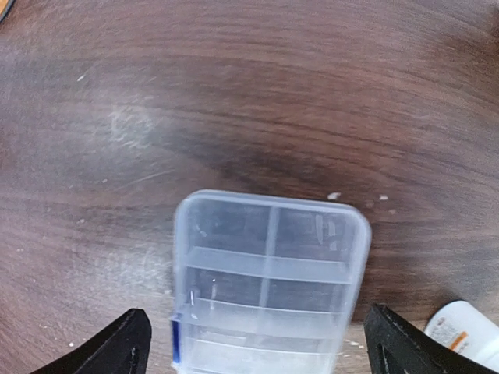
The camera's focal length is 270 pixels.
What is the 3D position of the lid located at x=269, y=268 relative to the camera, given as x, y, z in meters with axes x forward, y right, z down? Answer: 0.106, 0.007, 0.034
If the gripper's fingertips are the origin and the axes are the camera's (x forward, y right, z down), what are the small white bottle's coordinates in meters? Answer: -0.008, 0.093, 0.011
